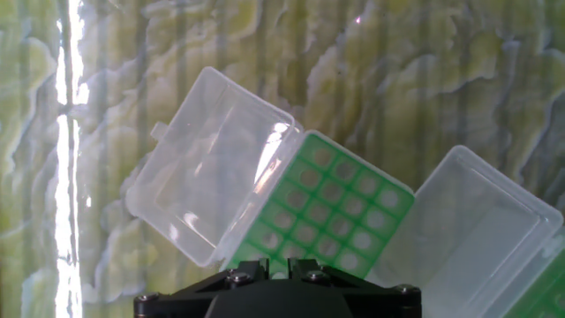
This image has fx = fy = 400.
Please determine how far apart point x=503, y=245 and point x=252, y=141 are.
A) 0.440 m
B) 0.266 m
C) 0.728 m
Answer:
B
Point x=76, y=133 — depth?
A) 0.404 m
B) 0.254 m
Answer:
A
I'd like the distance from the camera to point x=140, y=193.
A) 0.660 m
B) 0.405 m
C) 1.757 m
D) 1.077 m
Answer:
B
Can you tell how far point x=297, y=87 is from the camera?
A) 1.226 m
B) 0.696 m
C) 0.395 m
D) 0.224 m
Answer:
C
